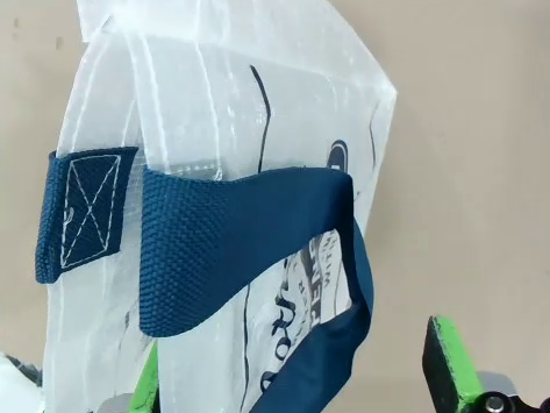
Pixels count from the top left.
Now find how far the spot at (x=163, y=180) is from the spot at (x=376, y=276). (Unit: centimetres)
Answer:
34.5
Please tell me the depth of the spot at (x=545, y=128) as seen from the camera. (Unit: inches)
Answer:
13.3
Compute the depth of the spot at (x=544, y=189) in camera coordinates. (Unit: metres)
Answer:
0.358
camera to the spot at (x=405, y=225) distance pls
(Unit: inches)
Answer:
15.0
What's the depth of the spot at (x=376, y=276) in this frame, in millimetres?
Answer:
398
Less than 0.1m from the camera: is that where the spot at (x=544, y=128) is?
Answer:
No.
